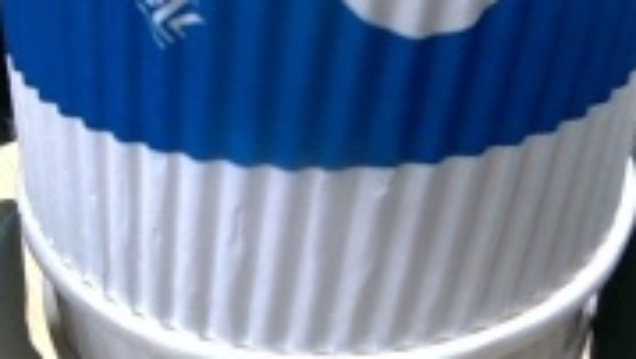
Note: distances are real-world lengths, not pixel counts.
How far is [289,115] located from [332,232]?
1.0 cm

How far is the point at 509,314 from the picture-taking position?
67 mm

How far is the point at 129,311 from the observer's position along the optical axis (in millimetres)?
65

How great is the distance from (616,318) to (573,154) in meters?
0.037

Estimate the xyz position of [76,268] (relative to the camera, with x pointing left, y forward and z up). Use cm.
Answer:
(2.2, 6.7, -0.8)

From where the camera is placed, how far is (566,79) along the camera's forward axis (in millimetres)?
58

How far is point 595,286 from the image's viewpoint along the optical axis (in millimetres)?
73

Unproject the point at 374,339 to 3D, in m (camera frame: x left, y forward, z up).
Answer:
(-0.004, 0.063, -0.013)

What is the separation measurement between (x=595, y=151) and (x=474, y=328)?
17 mm

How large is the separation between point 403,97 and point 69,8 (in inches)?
0.95

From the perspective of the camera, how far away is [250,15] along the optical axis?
0.162 ft

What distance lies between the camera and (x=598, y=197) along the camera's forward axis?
0.228 ft

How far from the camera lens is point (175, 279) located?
0.061 metres

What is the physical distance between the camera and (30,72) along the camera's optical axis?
0.061m

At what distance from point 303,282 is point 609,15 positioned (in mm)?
29

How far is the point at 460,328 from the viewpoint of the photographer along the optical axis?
0.214 feet

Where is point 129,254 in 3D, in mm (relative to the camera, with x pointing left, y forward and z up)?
(15, 62, -6)
